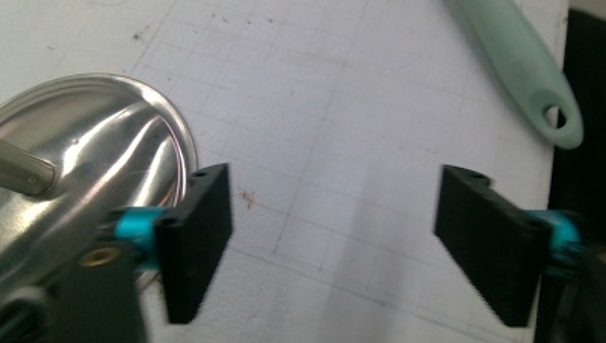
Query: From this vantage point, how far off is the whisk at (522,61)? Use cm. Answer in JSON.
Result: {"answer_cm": 17.2}
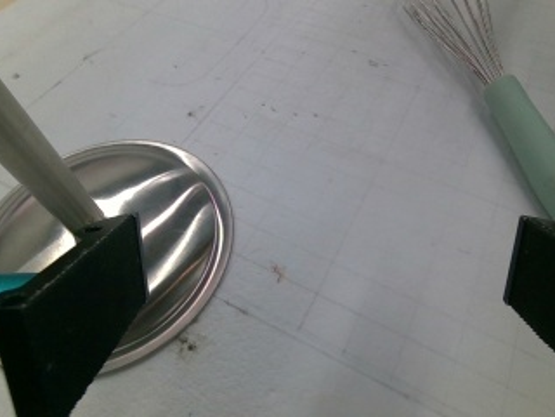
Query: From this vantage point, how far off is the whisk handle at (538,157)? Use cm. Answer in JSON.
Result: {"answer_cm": 21.2}
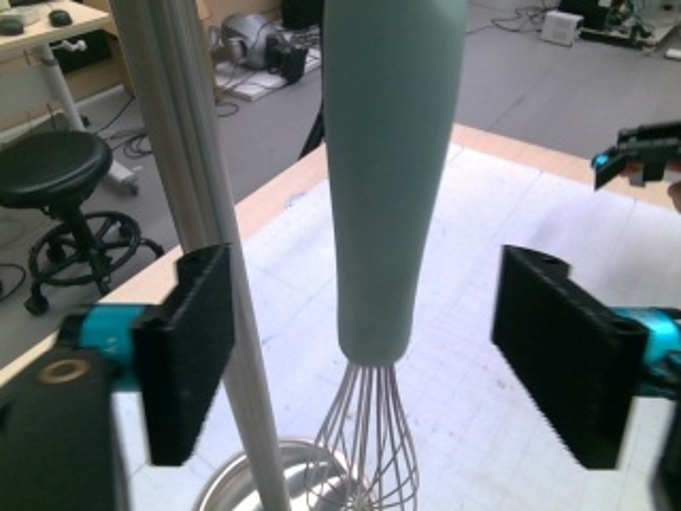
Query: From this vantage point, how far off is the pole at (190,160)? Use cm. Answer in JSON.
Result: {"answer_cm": 12.4}
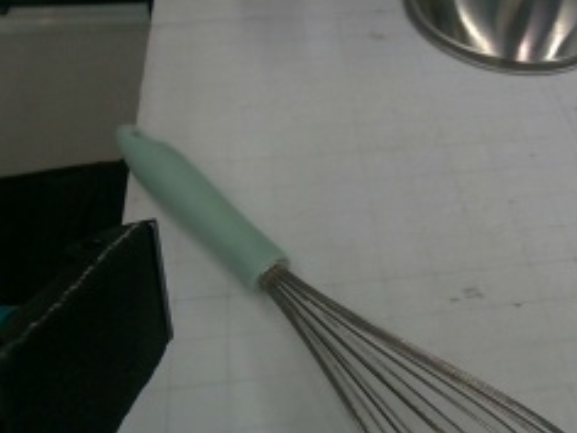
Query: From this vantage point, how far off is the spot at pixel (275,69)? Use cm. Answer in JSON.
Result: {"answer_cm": 33.0}
